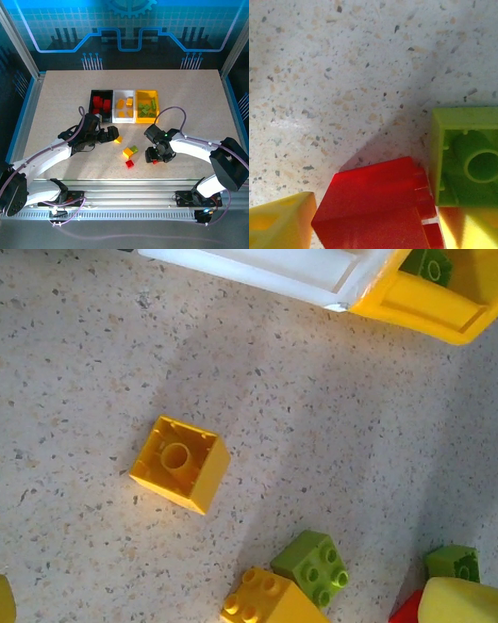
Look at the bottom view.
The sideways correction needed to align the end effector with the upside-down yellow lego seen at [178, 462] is 1.7 centimeters to the left.
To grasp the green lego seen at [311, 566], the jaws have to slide right.
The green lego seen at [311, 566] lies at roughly 21.6 centimeters from the camera.
